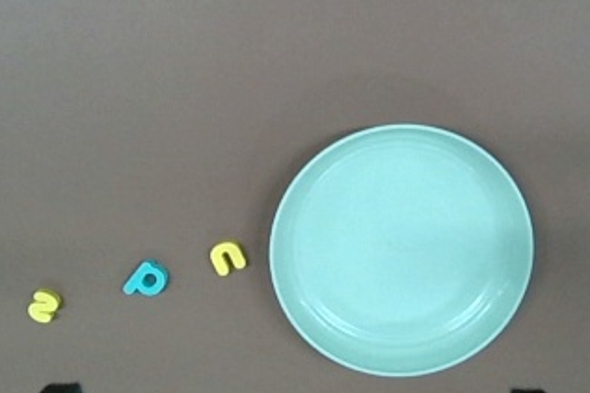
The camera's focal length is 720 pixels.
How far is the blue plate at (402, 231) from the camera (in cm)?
54.1
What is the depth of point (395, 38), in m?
0.533
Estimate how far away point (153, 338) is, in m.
0.574
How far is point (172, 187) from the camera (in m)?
0.550
